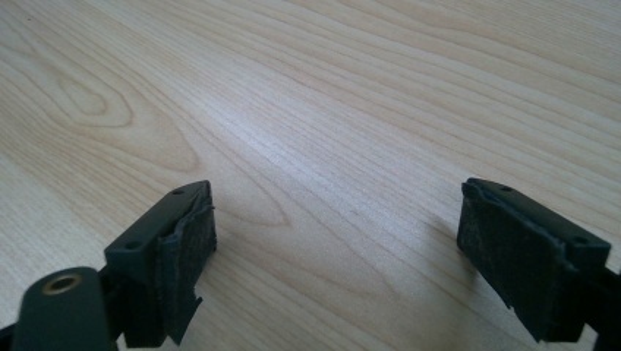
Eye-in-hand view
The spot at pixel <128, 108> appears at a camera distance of 132 mm.
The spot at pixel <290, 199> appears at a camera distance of 114 mm.
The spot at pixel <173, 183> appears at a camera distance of 116 mm.
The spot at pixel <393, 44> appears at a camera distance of 151 mm.
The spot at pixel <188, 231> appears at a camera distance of 69 mm.
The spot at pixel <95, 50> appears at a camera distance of 149 mm.
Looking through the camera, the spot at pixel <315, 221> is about 110 mm away.
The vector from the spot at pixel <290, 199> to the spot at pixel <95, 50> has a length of 121 mm.
